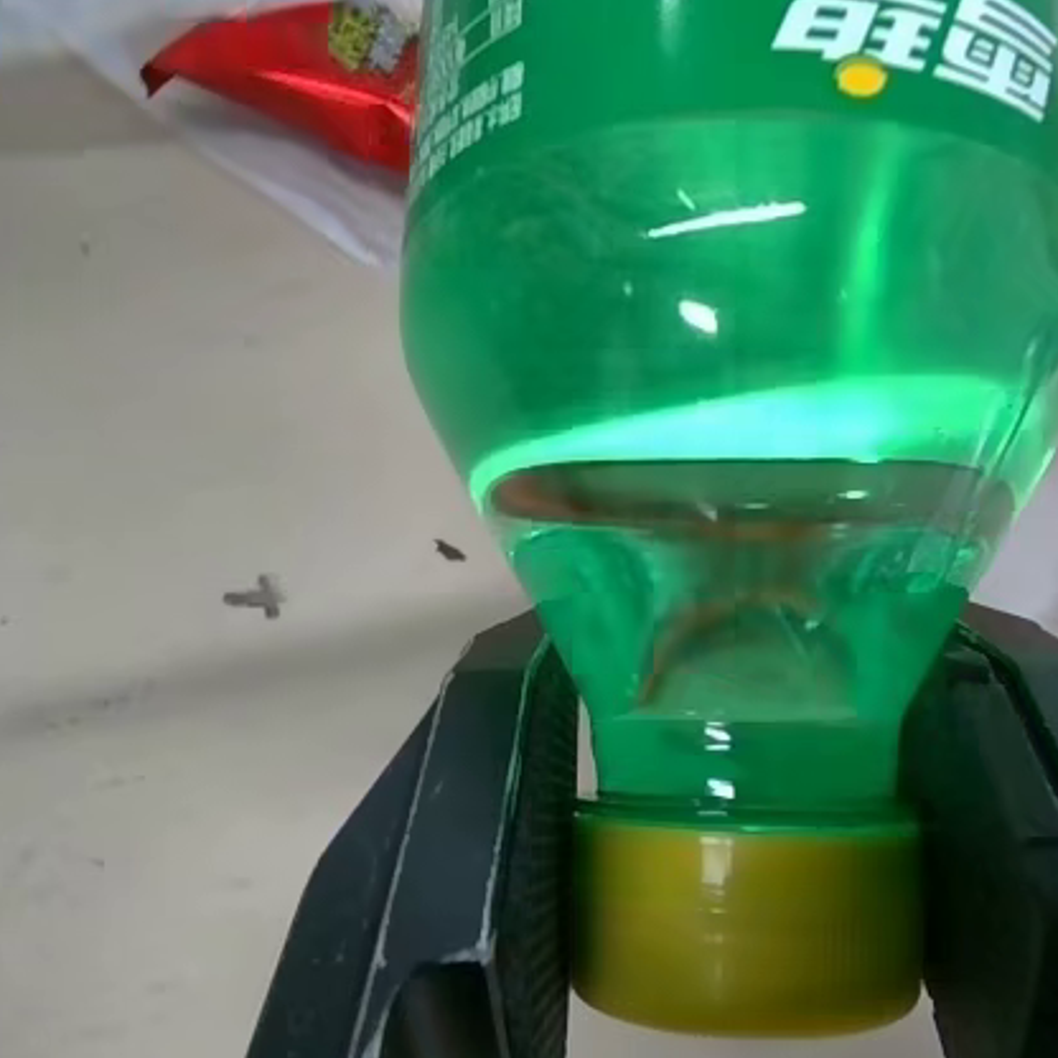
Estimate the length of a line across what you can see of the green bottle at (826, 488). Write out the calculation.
Physical size ≈ 4.1 cm
Edge pixels: (471, 488), (1031, 488)
Size in pixels = 1031 - 471 = 560 px
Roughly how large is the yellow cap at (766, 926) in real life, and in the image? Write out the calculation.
Physical size ≈ 2.5 cm
Edge pixels: (576, 918), (919, 934)
Size in pixels = sqrt((919 - 576)^2 + (934 - 918)^2) = 343 px
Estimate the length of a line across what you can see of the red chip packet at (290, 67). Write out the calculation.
Physical size ≈ 2.2 cm
Edge pixels: (274, 119), (311, 2)
Size in pixels = sqrt((311 - 274)^2 + (119 - 2)^2) = 123 px
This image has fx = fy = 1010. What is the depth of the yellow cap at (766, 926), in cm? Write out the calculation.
Distance from the camera = focal length * physical size / size in pixels = 1010 * 2.5 / 343 = 7.4 cm
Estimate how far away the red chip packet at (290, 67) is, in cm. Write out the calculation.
Distance from the camera = focal length * physical size / size in pixels = 1010 * 2.2 / 123 = 18.1 cm
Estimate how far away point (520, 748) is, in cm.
7.1
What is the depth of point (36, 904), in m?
0.132
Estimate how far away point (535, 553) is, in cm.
7.5
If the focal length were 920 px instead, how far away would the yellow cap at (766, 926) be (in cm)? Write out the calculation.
Distance from the camera = focal length * physical size / size in pixels = 920 * 2.5 / 343 = 6.7 cm
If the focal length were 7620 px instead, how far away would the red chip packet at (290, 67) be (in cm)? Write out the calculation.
Distance from the camera = focal length * physical size / size in pixels = 7620 * 2.2 / 123 = 136.3 cm
